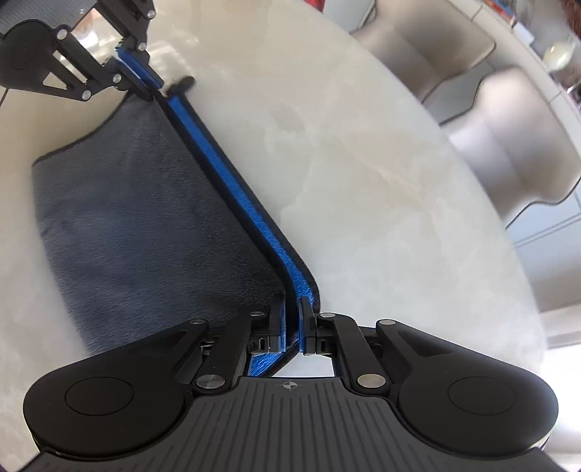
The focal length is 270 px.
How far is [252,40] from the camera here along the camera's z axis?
340mm

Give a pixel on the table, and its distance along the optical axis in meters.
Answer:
[363,163], 0.308 meters

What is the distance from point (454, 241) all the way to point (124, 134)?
0.411 m

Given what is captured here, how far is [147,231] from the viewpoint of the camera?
20.2 cm

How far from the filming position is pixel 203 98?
283 millimetres

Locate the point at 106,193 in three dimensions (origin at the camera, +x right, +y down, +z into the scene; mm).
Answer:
(-168, -44, 205)

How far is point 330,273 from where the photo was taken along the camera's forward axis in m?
0.257

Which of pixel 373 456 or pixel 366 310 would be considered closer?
pixel 373 456

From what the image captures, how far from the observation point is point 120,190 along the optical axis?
20.9 centimetres

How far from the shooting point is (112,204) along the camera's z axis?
0.203 m

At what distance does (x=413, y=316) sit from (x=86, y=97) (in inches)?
13.76

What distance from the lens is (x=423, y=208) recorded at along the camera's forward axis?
0.314 m

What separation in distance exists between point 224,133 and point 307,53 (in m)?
0.219

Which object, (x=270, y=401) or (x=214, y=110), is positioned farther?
(x=214, y=110)

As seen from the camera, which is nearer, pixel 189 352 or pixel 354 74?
pixel 189 352

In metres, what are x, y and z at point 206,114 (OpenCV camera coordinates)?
(-0.097, -0.146, 0.277)

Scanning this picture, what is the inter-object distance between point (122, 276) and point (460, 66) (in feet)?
3.163

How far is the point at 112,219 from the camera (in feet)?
0.652
